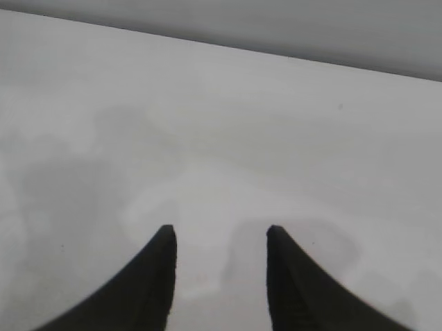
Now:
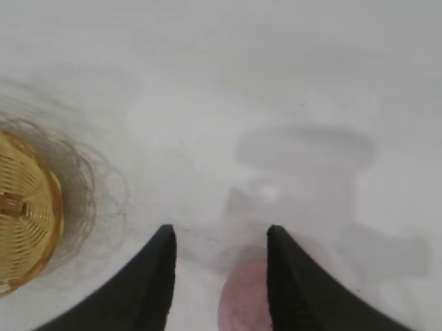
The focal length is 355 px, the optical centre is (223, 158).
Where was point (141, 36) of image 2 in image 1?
[158, 172]
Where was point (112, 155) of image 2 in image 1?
hidden
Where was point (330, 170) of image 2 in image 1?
hidden
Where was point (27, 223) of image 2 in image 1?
out of view
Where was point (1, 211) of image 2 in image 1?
out of view
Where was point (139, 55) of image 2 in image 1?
[156, 189]
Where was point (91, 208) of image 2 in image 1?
out of view
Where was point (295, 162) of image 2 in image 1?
hidden
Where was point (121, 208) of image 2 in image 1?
out of view
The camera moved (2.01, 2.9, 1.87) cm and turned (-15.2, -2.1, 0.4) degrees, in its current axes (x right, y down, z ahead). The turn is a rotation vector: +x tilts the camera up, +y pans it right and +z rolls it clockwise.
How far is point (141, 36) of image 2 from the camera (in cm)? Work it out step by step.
Same point in image 1: (158, 172)
Lens distortion: small
With the camera's turn undone = (158, 172) rotated by (15.2, 2.1, -0.4) degrees = (170, 77)
Parallax in y = 77 - 36 = 41 px
Pixels from centre = 77 - 158 = -81 px
Depth = (focal length * move down - pixels from centre * move ahead) / parallax = (355 * 2.9 - (-81) * 1.87) / 41 = (1029.5 - (-151.47)) / 41 = 1180.97 / 41 = 28.8 cm
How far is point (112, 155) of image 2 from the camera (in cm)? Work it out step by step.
Same point in image 1: hidden, so can't triangulate
Depth by eye ~ 28.5 cm
